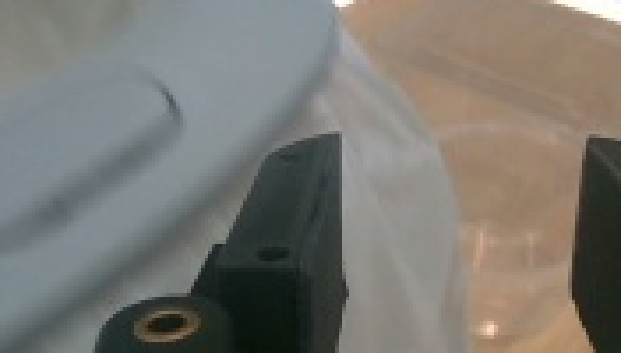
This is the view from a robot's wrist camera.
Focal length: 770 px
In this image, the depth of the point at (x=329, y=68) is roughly 14.7 centimeters.
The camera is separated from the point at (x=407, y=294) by 17.4 centimeters.
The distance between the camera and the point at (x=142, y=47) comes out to 14.1 centimeters.
